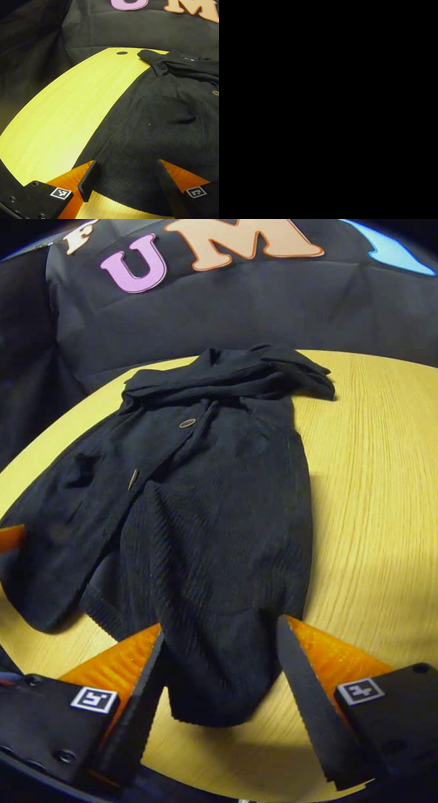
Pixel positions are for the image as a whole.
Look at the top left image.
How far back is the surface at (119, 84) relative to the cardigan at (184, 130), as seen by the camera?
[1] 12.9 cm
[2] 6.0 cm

1

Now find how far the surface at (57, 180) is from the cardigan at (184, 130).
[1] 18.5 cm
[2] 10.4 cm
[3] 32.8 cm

1

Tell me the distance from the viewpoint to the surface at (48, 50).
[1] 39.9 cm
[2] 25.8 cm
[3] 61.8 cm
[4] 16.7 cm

3

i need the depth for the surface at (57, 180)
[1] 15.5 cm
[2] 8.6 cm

2

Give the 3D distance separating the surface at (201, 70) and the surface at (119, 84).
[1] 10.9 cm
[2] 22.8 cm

2

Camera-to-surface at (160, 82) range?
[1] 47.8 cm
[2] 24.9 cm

2

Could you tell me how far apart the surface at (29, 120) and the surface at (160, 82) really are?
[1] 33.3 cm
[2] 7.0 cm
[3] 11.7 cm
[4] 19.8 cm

1

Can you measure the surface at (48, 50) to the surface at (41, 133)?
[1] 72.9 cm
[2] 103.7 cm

1

